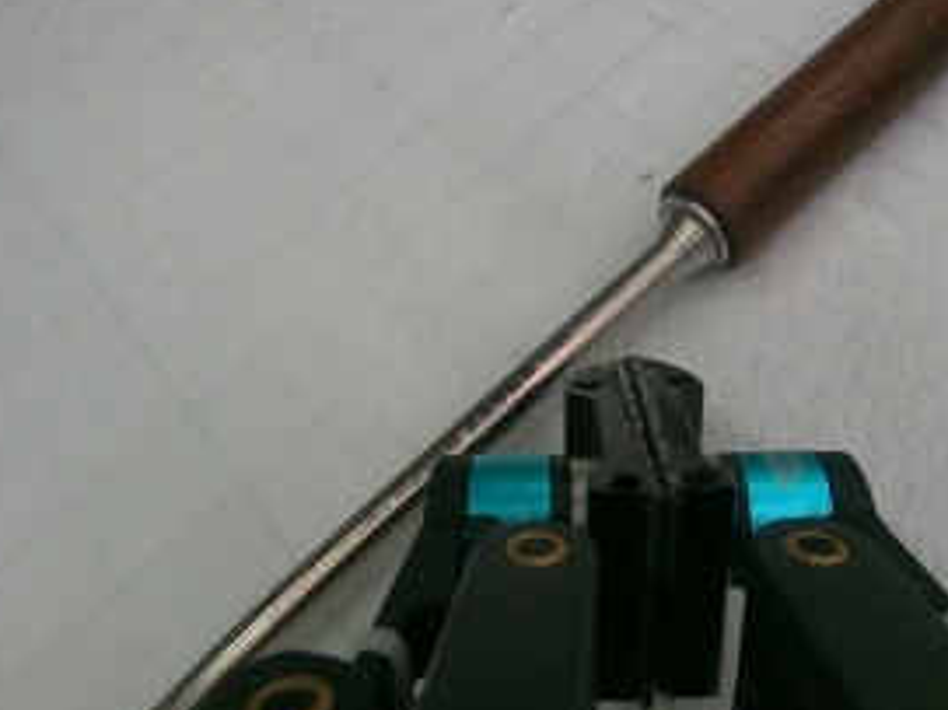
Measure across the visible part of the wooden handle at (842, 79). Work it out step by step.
True size: about 1.6 cm
Edge pixels: (816, 52), (884, 123)
Size in pixels = sqrt((884 - 816)^2 + (123 - 52)^2) = 98 px
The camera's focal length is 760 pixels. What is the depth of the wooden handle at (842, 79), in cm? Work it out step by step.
Distance = focal length * true size / size in pixels = 760 * 1.6 / 98 = 12.4 cm
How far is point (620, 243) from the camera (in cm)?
12.7
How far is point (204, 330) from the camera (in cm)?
13.5
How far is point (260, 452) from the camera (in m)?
0.12
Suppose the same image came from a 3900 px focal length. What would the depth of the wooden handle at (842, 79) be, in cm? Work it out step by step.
Distance = focal length * true size / size in pixels = 3900 * 1.6 / 98 = 63.7 cm
